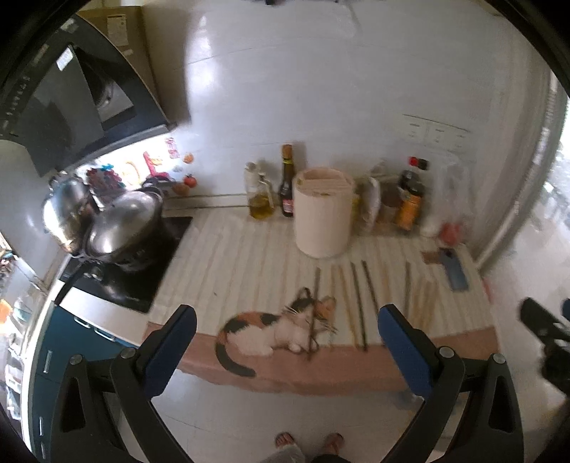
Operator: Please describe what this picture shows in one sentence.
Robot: A wide-angle view shows a kitchen counter with several thin sticks laid out on a mat, bottles and a round container near the wall, and a covered wok on a cooktop to the left, with dark gripper fingers in the foreground.
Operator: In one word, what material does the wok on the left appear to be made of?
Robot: Metal
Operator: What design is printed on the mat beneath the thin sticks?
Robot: A cartoon-like animal picture
Operator: How much distance separates the camera from the black cooktop at 124,277? Use a full sentence.
Robot: The distance from the camera to the black cooktop at 124,277 is 64.7 centimeters.
